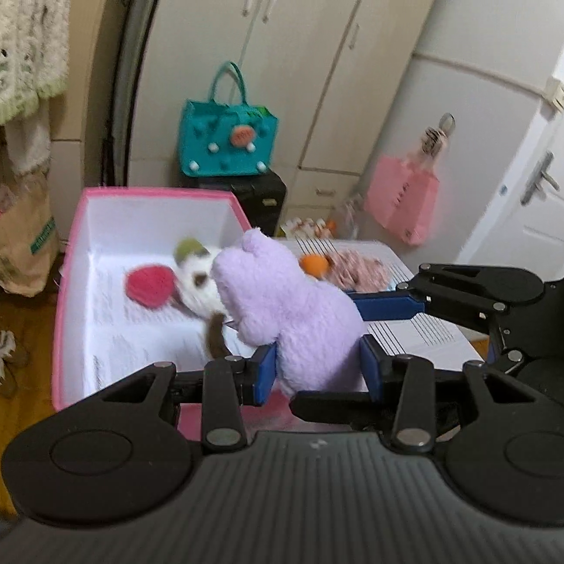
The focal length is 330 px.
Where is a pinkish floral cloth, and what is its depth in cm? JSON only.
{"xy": [360, 273], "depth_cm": 47.9}
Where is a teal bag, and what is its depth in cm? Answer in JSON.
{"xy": [226, 142], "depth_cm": 89.7}
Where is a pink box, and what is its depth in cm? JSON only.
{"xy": [65, 303], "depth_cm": 20.6}
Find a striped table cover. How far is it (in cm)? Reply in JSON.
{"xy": [426, 332], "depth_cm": 50.9}
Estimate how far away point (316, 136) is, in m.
1.229
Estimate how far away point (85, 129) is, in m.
0.857
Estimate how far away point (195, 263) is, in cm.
34.8
